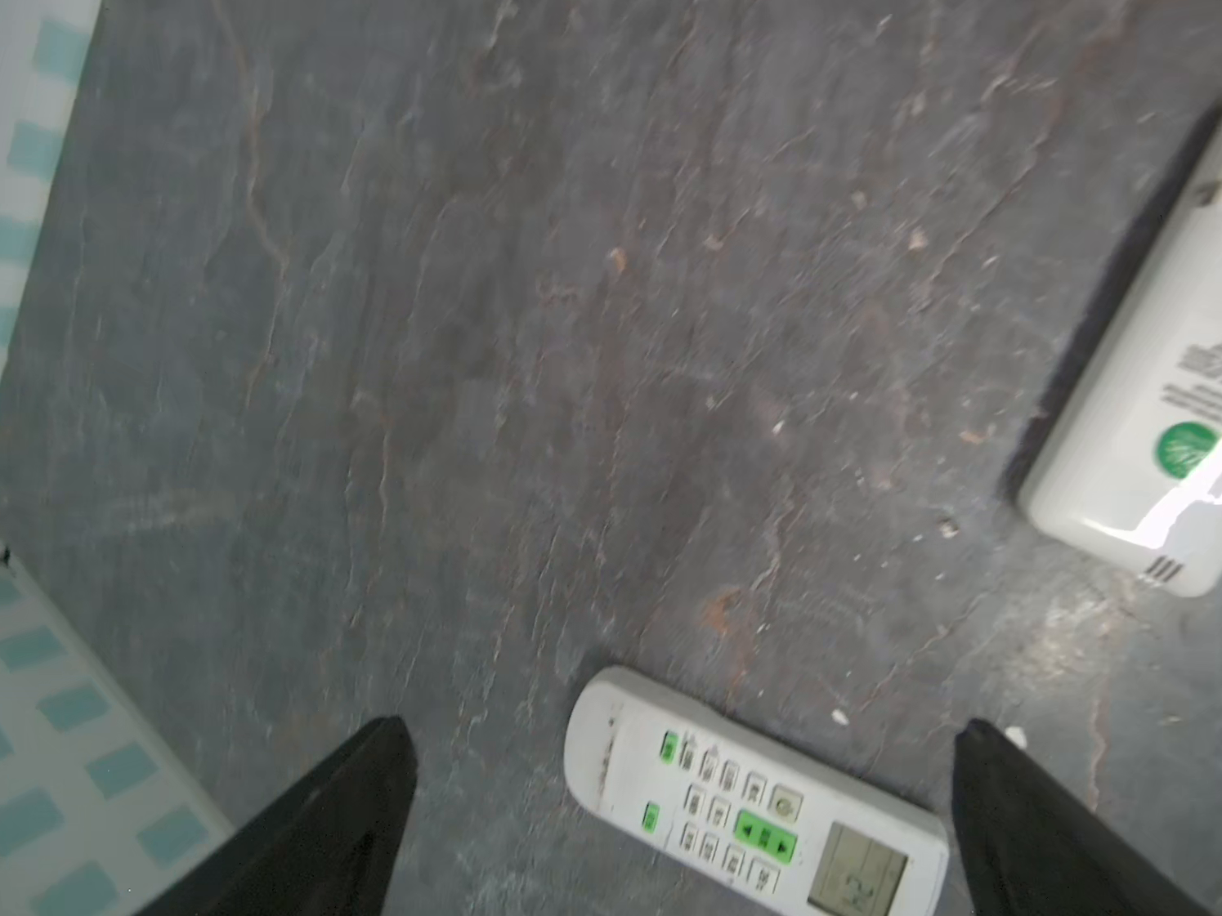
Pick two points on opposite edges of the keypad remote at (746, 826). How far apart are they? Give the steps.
Actual size ≈ 5.8 cm
Endpoints: (720, 882), (784, 747)
Size in pixels = √((784 − 720)² + (882 − 747)²) = 149 px
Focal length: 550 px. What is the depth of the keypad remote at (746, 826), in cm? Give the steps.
Distance from the camera = focal length × actual size / size in pixels = 550 × 5.8 / 149 = 21.4 cm
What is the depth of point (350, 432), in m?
0.273
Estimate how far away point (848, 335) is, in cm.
19.9
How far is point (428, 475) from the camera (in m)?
0.261
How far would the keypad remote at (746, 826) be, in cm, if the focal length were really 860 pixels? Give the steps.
Distance from the camera = focal length × actual size / size in pixels = 860 × 5.8 / 149 = 33.5 cm
